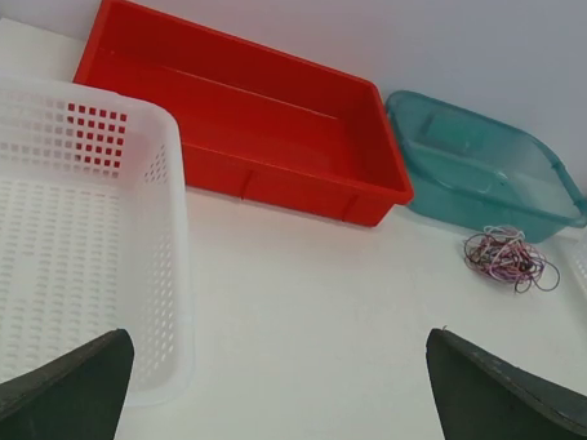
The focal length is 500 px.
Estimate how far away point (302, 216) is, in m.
0.679
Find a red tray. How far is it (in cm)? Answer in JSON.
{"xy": [284, 130], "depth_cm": 78.1}
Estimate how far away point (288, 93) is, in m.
0.817
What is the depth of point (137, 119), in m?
0.538
